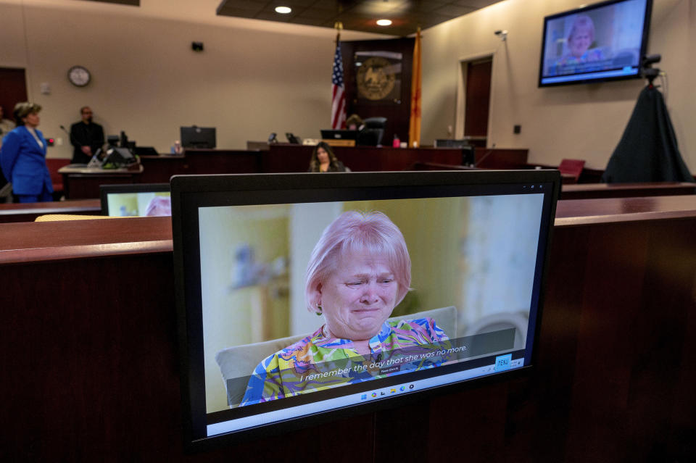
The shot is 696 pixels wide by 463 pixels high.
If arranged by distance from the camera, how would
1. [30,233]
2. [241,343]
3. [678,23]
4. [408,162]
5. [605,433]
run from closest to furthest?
[241,343] → [30,233] → [605,433] → [678,23] → [408,162]

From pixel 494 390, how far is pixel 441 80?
22.6 feet

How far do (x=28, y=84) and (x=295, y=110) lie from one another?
4.00 meters

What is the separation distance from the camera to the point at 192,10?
668 cm

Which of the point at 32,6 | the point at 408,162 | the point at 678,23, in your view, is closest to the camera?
the point at 678,23

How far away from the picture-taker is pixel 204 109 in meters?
7.51

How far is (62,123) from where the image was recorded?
6.67 meters

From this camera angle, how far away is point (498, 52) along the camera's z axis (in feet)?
19.7

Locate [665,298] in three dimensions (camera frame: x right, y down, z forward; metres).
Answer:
(0.86, 0.18, 1.22)

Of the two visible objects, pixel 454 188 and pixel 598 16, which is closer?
pixel 454 188

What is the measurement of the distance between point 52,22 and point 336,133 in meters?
4.67

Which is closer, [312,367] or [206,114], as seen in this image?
[312,367]

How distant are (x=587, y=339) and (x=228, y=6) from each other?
5.99 m

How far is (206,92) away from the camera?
7.48m

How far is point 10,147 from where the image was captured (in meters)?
3.60

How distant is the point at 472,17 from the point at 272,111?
3.58m

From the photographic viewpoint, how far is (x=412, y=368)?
76 centimetres

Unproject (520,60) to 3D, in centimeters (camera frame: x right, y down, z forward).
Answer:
(217, -215, 566)

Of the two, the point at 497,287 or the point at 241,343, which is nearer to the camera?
the point at 241,343

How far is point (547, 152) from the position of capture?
5.42 m

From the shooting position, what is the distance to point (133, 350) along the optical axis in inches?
28.0

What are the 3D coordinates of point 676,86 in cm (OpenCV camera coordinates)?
(294, -130, 404)

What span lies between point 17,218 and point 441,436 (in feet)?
6.75
